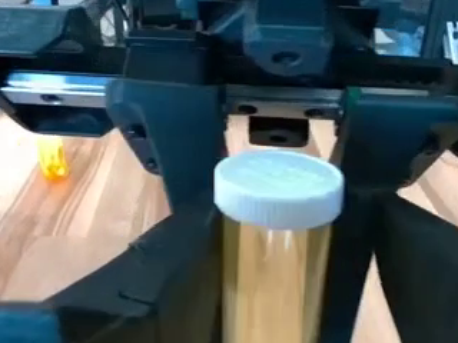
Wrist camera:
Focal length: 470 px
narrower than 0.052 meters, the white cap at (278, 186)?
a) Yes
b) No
a

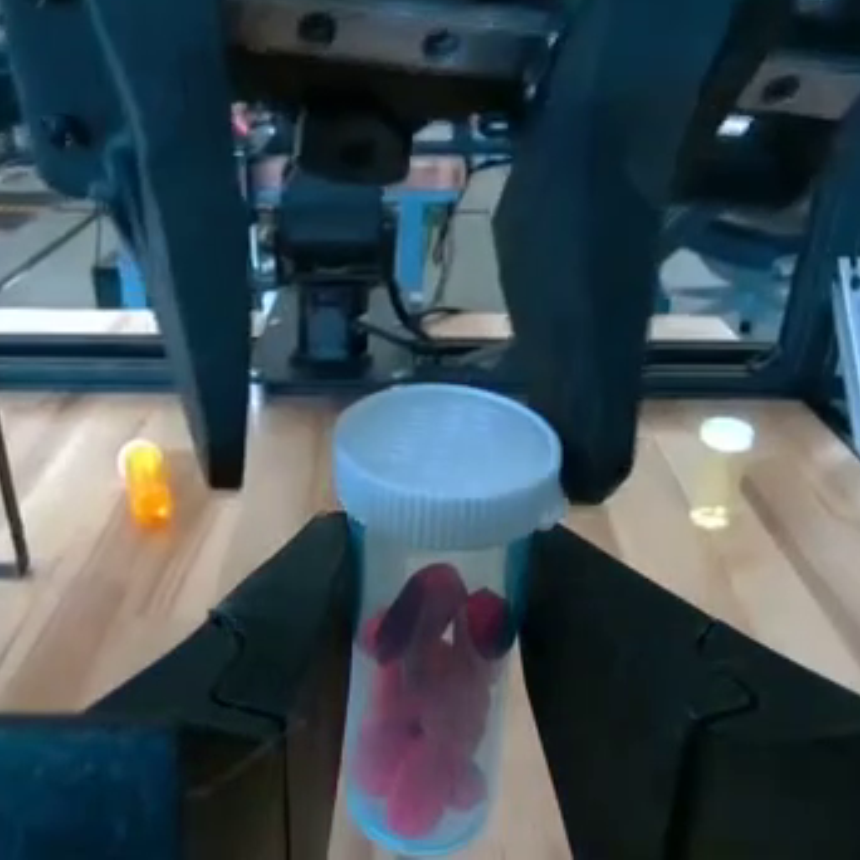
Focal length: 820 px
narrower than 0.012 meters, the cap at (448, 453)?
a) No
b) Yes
a

